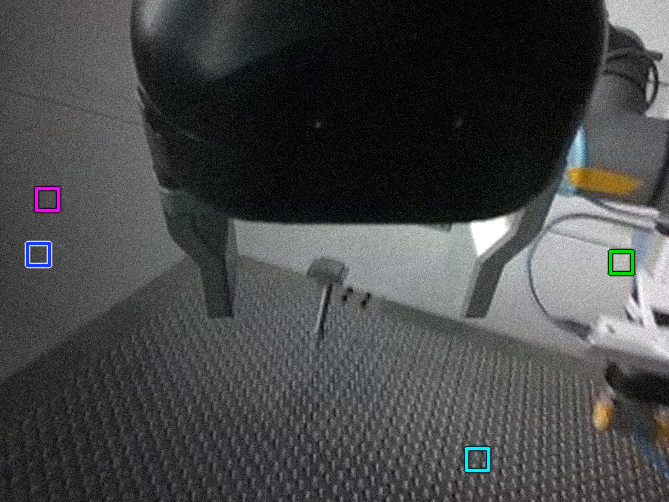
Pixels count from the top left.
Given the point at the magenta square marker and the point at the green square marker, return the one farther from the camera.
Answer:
The point at the magenta square marker.
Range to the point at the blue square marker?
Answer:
1.74 m.
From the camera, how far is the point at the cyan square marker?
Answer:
0.67 m.
